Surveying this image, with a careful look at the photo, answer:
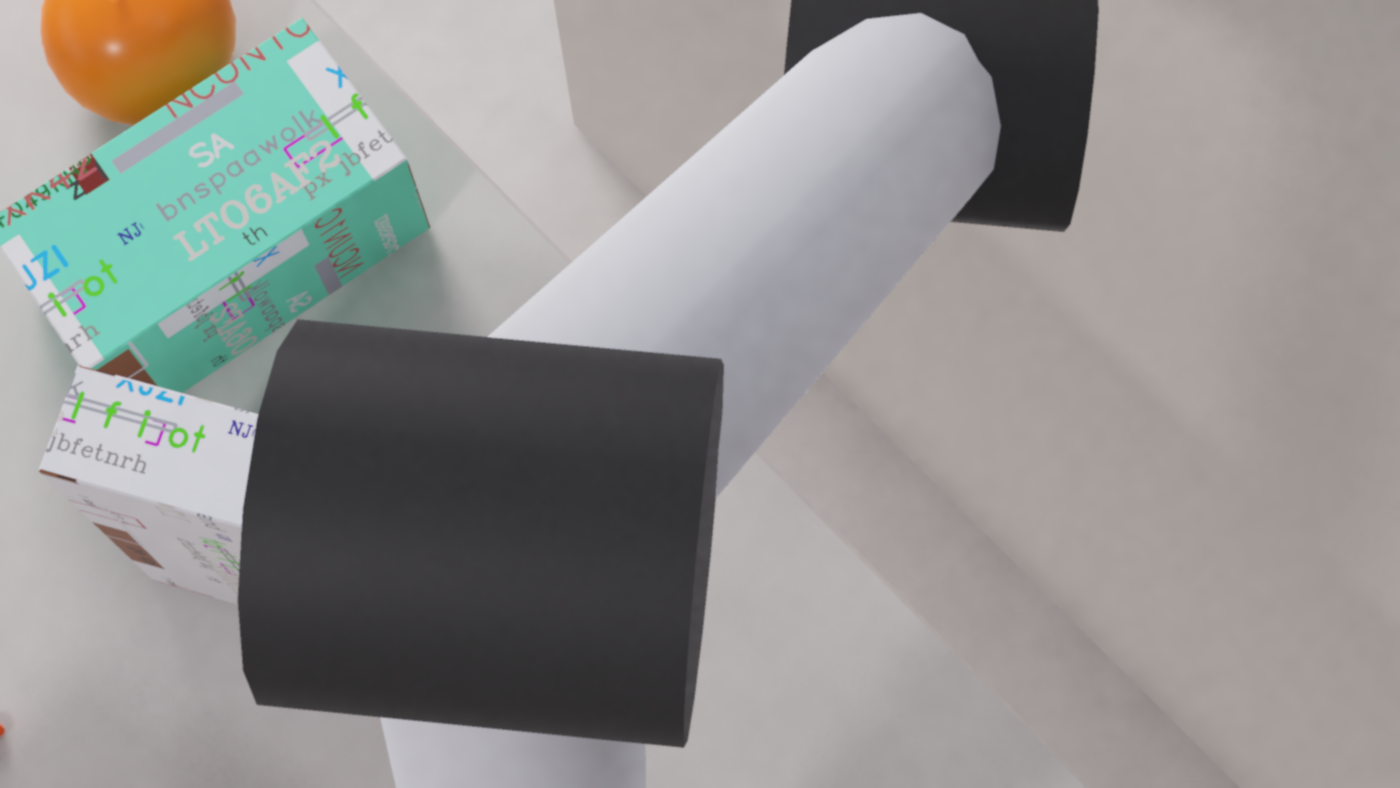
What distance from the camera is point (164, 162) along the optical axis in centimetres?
92.1

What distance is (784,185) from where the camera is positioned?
55.3 cm

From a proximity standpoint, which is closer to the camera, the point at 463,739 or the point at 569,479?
the point at 569,479

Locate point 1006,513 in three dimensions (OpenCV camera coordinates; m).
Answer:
(0.201, 0.079, 1.623)

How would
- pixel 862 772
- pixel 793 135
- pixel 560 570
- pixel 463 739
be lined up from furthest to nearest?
pixel 862 772 → pixel 793 135 → pixel 463 739 → pixel 560 570

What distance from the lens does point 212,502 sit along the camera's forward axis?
2.591 ft

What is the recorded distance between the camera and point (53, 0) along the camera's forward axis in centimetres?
95.6

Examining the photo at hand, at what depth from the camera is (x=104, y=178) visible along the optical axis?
0.920 m

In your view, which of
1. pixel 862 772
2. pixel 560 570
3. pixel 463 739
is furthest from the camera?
pixel 862 772

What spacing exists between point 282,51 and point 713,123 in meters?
0.605

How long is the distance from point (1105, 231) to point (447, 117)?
77.0 centimetres

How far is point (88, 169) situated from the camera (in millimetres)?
921

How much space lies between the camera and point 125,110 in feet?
3.161

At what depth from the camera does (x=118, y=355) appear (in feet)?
2.970

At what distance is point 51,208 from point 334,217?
0.104 m

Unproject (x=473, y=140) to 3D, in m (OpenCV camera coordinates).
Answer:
(-0.165, -0.184, 1.795)

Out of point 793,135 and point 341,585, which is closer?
point 341,585

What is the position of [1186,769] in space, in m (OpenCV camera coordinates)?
(0.326, 0.252, 1.655)

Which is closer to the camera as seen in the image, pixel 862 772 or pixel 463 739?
pixel 463 739

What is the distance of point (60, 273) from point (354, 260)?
117 mm

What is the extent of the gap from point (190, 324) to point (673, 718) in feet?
1.700

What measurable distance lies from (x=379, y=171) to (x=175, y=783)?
0.795 feet

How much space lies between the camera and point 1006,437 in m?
1.499
